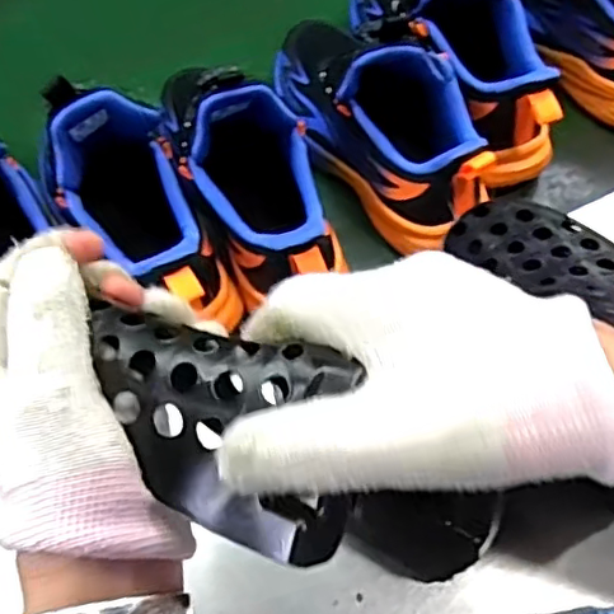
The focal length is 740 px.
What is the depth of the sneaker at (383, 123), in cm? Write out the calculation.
Opposite edges: (298, 23), (467, 211)
Actual size parallel to the image plane ≈ 17.9 cm
Size in the image = sqrt((467 - 298)^2 + (211 - 23)^2) = 253 px
Distance = focal length * actual size / size in the image = 740 * 17.9 / 253 = 52.4 cm
